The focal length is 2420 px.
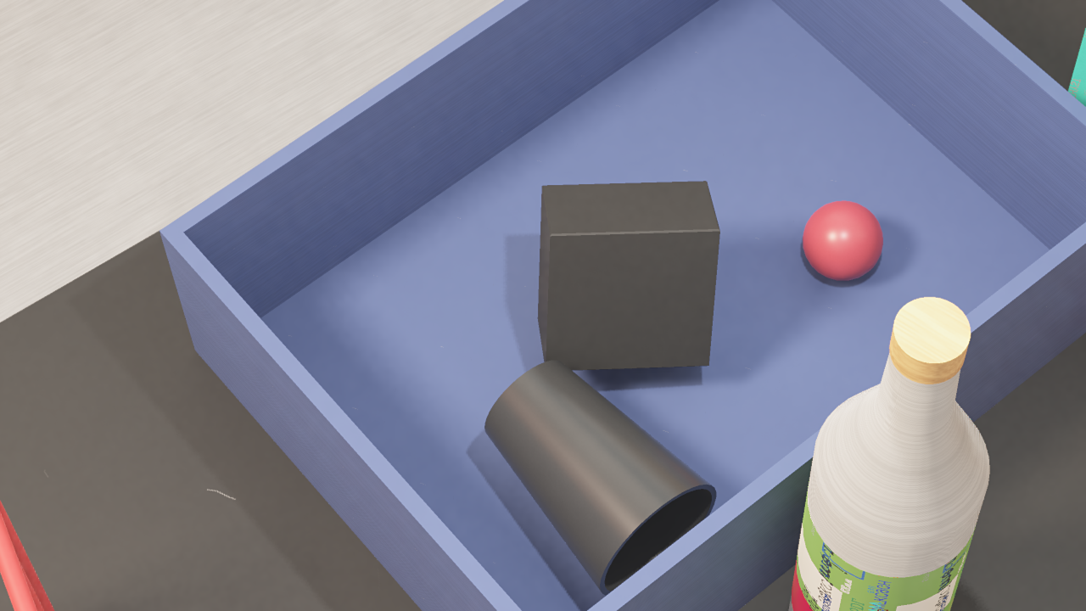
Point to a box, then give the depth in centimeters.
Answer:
[627,274], 121.1 centimeters

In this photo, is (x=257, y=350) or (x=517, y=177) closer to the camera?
(x=257, y=350)

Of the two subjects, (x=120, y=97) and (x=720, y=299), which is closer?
(x=720, y=299)

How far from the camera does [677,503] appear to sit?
4.012 feet

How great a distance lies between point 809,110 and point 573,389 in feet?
0.849

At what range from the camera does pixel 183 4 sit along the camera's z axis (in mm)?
2324

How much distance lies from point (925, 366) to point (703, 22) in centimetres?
49.5

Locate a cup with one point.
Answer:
[596,473]

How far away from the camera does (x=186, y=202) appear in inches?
86.97

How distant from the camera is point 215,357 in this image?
4.155 feet

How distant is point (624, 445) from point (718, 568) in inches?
3.16

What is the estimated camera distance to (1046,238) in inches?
51.63

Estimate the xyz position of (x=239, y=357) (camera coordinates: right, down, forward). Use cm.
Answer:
(-15.3, 2.6, 121.9)

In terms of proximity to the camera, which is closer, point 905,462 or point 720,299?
point 905,462

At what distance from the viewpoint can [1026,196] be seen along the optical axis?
4.275ft

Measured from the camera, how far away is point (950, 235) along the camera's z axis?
1.322 meters

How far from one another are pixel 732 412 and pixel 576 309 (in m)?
0.110

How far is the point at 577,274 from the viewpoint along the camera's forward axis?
3.963ft

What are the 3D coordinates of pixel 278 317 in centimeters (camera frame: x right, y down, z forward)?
(-14.2, 0.7, 130.5)
